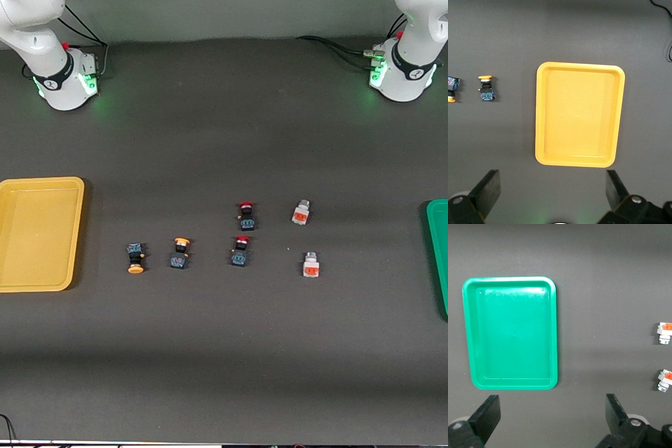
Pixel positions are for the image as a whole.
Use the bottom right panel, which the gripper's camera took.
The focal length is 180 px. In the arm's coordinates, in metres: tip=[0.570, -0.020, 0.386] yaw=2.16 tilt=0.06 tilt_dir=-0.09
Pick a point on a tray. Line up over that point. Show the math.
Tray: at (509, 333)
Where the gripper would land: (566, 341)
Error right in the image ≈ -0.171 m
Error up in the image ≈ 0.027 m
Image right, in the arm's axes = (cos(yaw), sin(yaw)) = (cos(2.16), sin(2.16)) = (-0.556, 0.831)
Image up, in the arm's axes = (-sin(yaw), cos(yaw)) = (-0.831, -0.556)
Move = error right × image right + error up × image up = -0.171 × (-0.556, 0.831) + 0.027 × (-0.831, -0.556) = (0.073, -0.157) m
Goal = tip + move = (0.570, -0.020) + (0.073, -0.157) = (0.643, -0.177) m
Length of the move = √(0.073² + (-0.157)²) = 0.173 m
Lined up before the move (within 0.02 m)? 0.173 ≥ 0.02, so no
